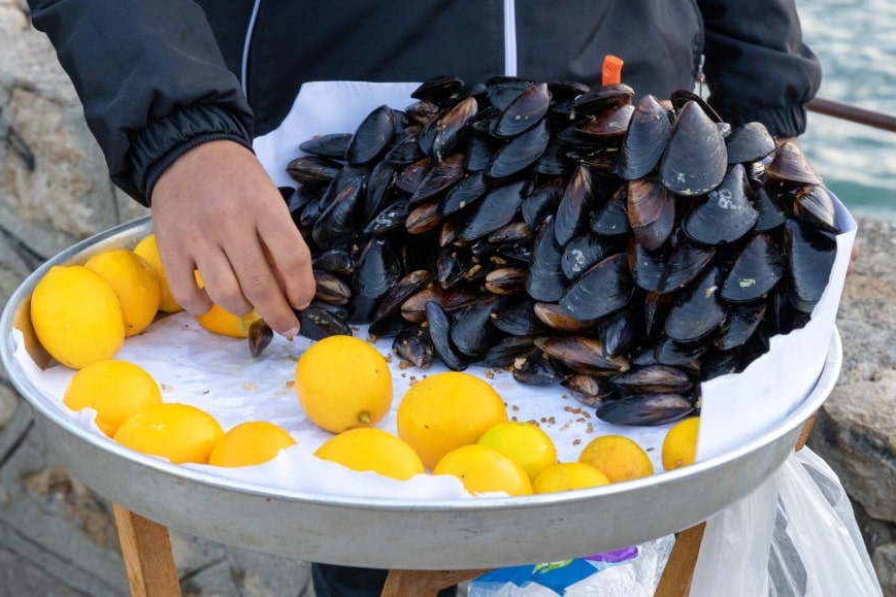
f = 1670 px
<question>Can you tell how far the pile of mussels @ 564,237 is from the camera in mm?</question>
<answer>1179 mm</answer>
<question>What is the real-world size of the yellow lemon @ 171,432 at its longest in mm?</question>
<answer>70 mm</answer>
<question>Determine the length of the pile of mussels @ 564,237. Use mm.</question>
<answer>389 mm</answer>
<question>please estimate depth for the round metal tray @ 378,516
Use mm.</question>
<answer>1007 mm</answer>
